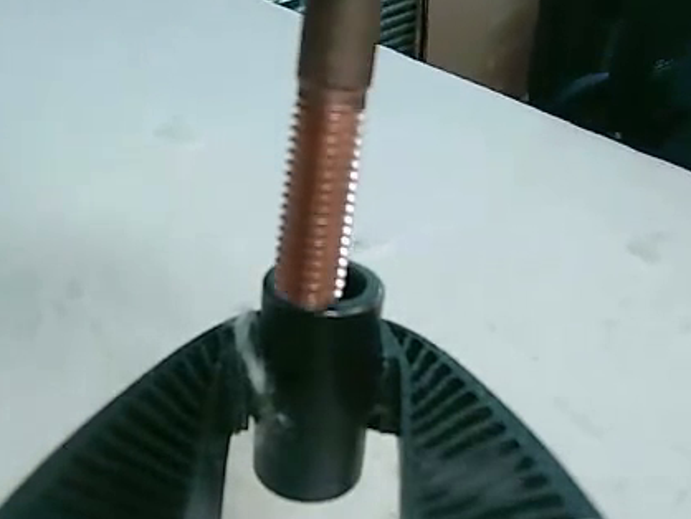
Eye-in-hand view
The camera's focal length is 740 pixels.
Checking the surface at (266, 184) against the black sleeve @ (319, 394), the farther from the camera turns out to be the surface at (266, 184).
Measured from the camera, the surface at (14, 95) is 42 cm away.
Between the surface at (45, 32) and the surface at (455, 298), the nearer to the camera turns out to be the surface at (455, 298).
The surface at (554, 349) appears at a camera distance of 31 cm.
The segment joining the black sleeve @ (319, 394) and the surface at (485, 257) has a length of 24 cm.
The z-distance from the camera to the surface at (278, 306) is 12 cm.
